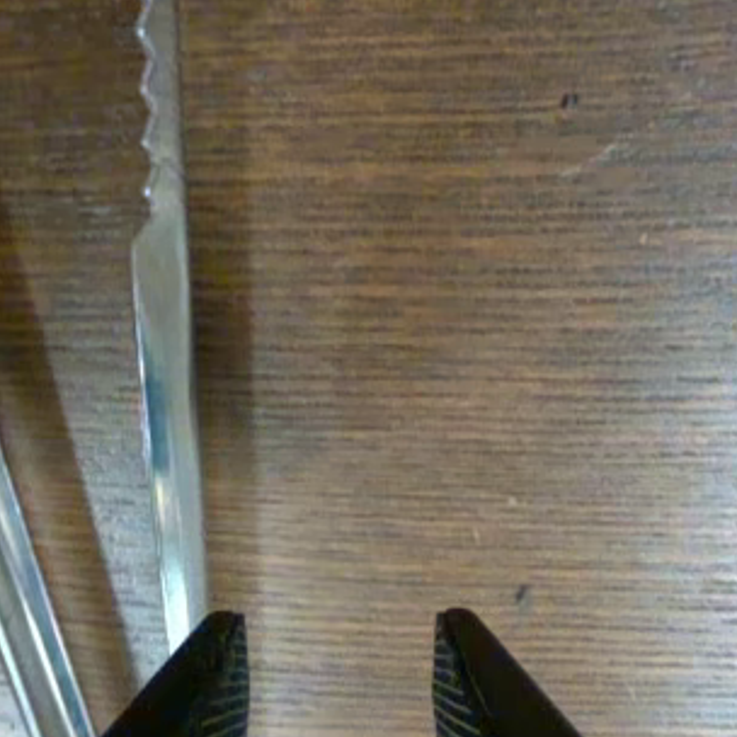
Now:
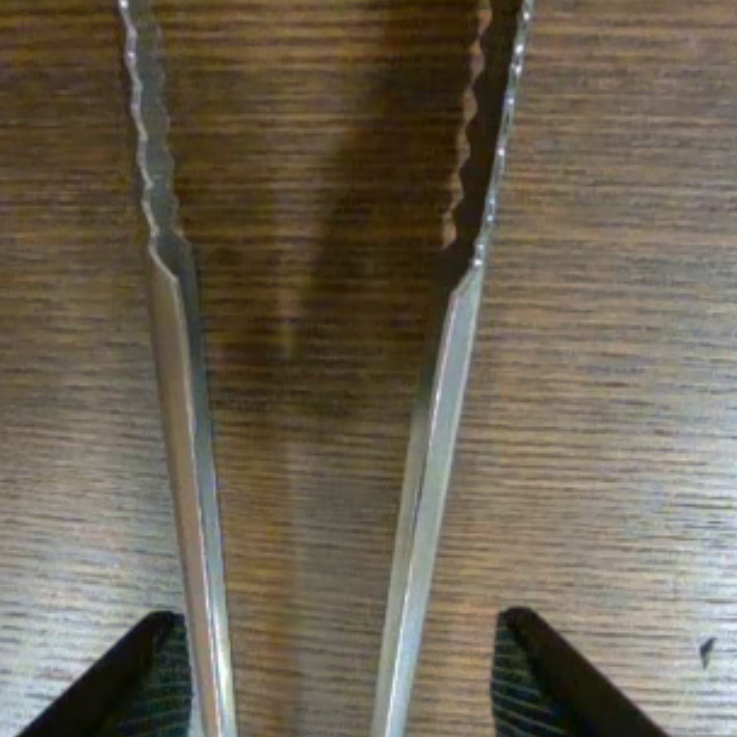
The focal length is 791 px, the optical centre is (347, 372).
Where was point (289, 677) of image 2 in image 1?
[113, 629]
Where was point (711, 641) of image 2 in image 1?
[526, 588]
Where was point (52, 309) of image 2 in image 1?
out of view
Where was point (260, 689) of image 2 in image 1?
[87, 641]
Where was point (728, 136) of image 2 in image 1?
[450, 55]
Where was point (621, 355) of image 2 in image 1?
[378, 297]
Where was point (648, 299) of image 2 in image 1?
[395, 237]
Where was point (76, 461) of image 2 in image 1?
out of view
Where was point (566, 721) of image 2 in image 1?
on the gripper
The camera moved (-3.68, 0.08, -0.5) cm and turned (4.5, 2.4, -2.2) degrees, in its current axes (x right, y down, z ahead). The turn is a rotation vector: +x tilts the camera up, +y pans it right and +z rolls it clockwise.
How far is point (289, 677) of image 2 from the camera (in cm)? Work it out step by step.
In image 1: (113, 629)
Lens distortion: small
With the camera's turn undone = (113, 629) rotated by (-4.5, -2.4, 2.2) degrees = (58, 693)
Parallax in x = 58 − 289 = -231 px
Pixels from centre = 58 − 347 = -289 px
Depth = (focal length × move right − pixels from centre × move ahead) ÷ parallax = (791 × (-3.68) − (-289) × (-0.5)) ÷ (-231) = (-2910.88 − 144.5) ÷ (-231) = -3055.38 ÷ (-231) = 13.2 cm
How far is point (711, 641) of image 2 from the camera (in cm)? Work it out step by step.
In image 1: (526, 588)
Lens distortion: small
With the camera's turn undone = (526, 588) rotated by (-4.5, -2.4, 2.2) degrees = (486, 660)
Parallax in x = 486 − 711 = -225 px
Pixels from centre = 486 − 347 = 139 px
Depth = (focal length × move right − pixels from centre × move ahead) ÷ parallax = (791 × (-3.68) − 139 × (-0.5)) ÷ (-225) = (-2910.88 − (-69.5)) ÷ (-225) = -2841.38 ÷ (-225) = 12.6 cm
